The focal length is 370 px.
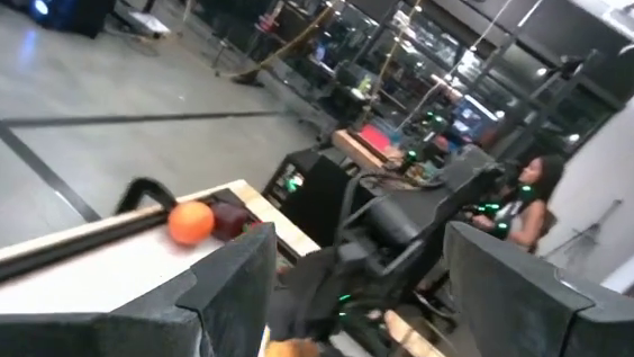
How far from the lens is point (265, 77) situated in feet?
16.072

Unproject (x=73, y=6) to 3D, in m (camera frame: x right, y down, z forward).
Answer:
(-1.894, -1.340, 2.858)

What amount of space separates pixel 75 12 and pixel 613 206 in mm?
5274

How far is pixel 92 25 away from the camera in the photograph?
10.134ft

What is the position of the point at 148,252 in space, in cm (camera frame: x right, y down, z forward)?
(-26.2, 11.6, 57.6)

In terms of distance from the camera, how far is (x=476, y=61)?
3.941 metres

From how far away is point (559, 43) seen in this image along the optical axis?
12.180ft

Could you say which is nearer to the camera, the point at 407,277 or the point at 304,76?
the point at 407,277

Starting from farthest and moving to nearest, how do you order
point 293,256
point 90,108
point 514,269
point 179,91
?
point 179,91 > point 90,108 > point 293,256 > point 514,269

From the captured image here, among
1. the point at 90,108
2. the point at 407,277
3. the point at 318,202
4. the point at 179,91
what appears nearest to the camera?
the point at 407,277

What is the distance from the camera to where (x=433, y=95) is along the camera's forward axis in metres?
4.030

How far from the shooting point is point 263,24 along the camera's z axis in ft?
14.563

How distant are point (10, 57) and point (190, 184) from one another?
132.7cm

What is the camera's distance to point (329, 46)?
4290 millimetres

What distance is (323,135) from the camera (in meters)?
4.692

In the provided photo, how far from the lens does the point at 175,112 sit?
300.4cm

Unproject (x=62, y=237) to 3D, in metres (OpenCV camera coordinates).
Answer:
(-0.338, 0.078, 0.490)

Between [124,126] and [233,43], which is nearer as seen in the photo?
[124,126]

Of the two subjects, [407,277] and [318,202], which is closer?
[407,277]

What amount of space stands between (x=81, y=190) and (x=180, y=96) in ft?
5.717

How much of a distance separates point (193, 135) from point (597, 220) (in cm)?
406.3

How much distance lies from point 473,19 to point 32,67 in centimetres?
398.9

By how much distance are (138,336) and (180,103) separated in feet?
11.256
